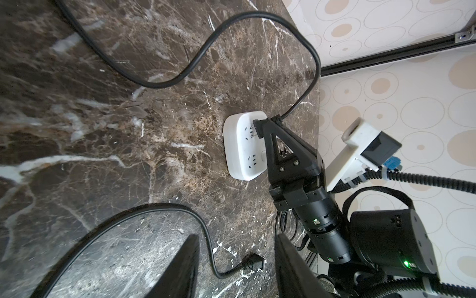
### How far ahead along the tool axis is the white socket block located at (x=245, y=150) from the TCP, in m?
0.159

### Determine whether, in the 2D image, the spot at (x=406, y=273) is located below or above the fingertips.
below

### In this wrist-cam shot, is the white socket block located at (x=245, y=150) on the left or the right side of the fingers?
right

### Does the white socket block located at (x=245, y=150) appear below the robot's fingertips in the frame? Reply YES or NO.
NO

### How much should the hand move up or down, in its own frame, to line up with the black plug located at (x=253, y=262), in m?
down: 0.216

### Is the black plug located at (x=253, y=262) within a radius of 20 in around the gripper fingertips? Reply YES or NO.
YES

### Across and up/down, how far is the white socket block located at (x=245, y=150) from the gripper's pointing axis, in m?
right: 0.014 / down: 0.026

